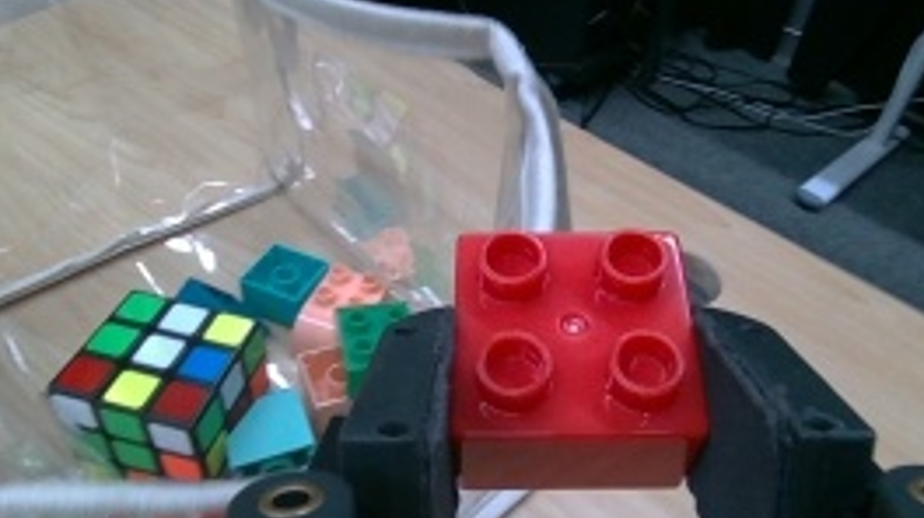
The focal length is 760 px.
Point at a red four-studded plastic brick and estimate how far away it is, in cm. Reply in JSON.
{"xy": [575, 355], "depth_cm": 9.6}
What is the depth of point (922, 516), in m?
0.06
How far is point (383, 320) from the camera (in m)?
0.33
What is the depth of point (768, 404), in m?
0.08
